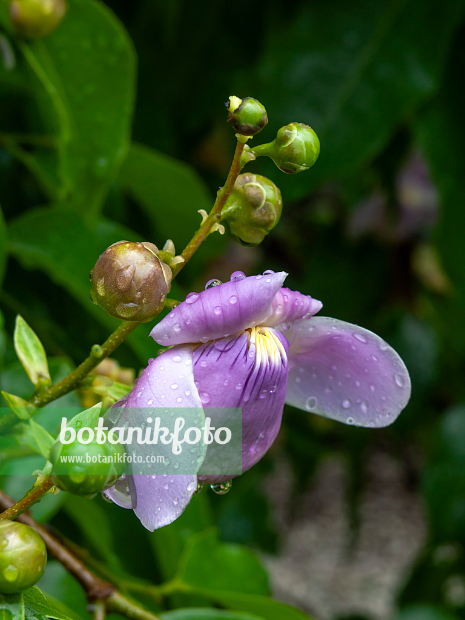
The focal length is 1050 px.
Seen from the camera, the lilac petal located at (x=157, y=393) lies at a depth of 0.146 m.
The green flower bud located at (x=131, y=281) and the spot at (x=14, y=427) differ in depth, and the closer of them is the green flower bud located at (x=131, y=281).
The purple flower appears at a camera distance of 0.157 m.
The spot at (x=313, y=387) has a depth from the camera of 0.183 m.
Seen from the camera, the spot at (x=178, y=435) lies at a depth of 0.146 m.
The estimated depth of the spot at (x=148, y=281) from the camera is 0.145 m.
